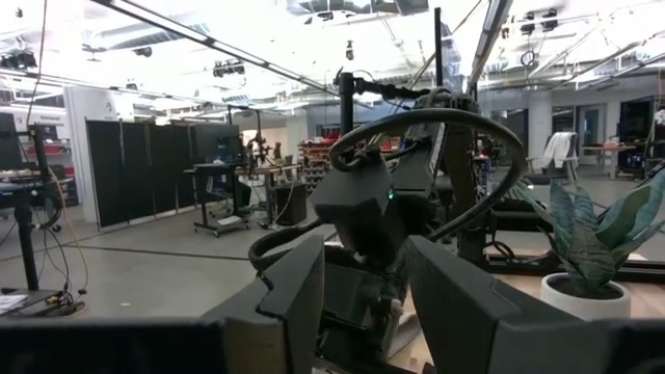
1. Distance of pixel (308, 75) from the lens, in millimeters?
Roughly 4914 millimeters.
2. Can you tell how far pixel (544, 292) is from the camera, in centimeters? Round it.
I'd estimate 47 centimeters.
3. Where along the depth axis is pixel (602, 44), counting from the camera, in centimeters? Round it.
Somewhere near 435 centimeters.
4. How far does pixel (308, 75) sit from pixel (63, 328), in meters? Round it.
About 5.18 meters.
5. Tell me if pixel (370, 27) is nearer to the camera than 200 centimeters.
No.
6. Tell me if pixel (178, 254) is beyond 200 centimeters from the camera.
Yes.
